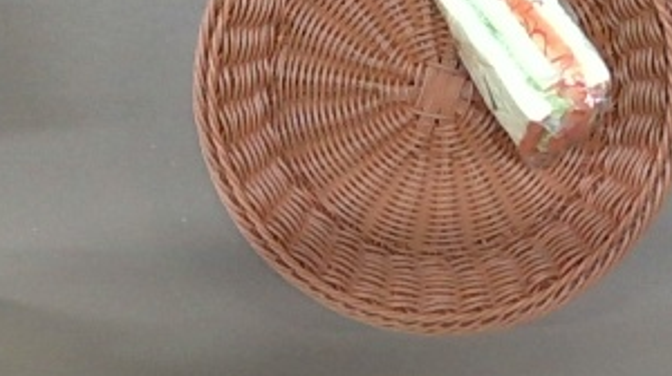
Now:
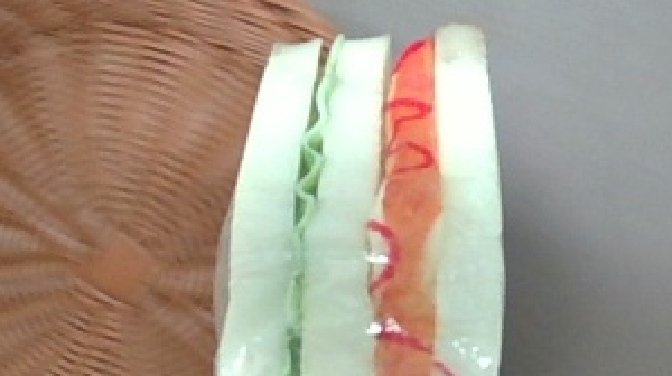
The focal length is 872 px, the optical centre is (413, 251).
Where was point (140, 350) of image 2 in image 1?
[470, 146]
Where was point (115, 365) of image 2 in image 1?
[456, 165]
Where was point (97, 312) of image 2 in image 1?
[431, 132]
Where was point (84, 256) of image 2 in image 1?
[408, 96]
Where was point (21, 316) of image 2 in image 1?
[377, 158]
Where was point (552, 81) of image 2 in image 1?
out of view
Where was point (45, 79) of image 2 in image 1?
out of view
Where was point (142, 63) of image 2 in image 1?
out of view
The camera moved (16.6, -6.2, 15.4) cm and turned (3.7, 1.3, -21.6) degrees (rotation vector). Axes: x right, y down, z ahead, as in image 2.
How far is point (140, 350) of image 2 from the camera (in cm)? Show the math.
Same point in image 1: (470, 146)
Lens distortion: small
With the camera's turn undone = (470, 146) rotated by (-3.7, -1.3, 21.6) degrees = (474, 226)
Parallax in x = 474 − 140 = 334 px
Pixels from centre = 474 − 413 = 61 px
Depth = (focal length × move right − pixels from centre × move ahead) ÷ parallax = (872 × 16.6 − 61 × 15.4) ÷ 334 = (14475.2 − 939.4) ÷ 334 = 13535.8 ÷ 334 = 40.5 cm
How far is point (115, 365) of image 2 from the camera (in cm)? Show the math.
Same point in image 1: (456, 165)
Lens distortion: small
With the camera's turn undone = (456, 165) rotated by (-3.7, -1.3, 21.6) degrees = (455, 238)
Parallax in x = 455 − 115 = 340 px
Pixels from centre = 455 − 413 = 42 px
Depth = (focal length × move right − pixels from centre × move ahead) ÷ parallax = (872 × 16.6 − 42 × 15.4) ÷ 340 = (14475.2 − 646.8) ÷ 340 = 13828.4 ÷ 340 = 40.7 cm
